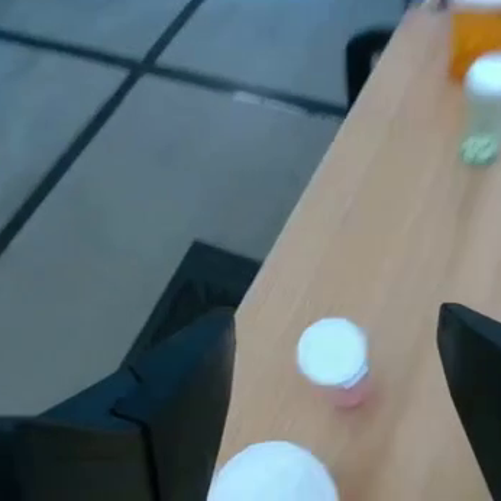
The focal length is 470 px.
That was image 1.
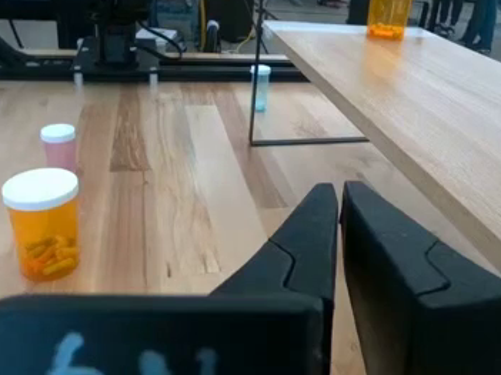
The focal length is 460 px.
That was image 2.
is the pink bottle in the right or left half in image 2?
left
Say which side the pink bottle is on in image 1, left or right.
right
